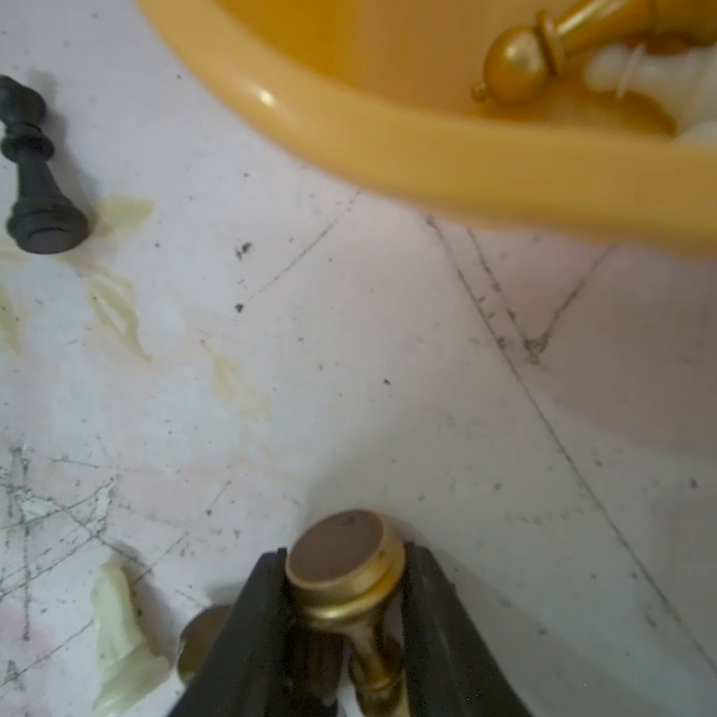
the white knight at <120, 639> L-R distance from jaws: Left: 5.4 cm.
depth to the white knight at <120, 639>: 10.5 cm.
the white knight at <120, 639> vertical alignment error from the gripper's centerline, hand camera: Down: 2.3 cm.
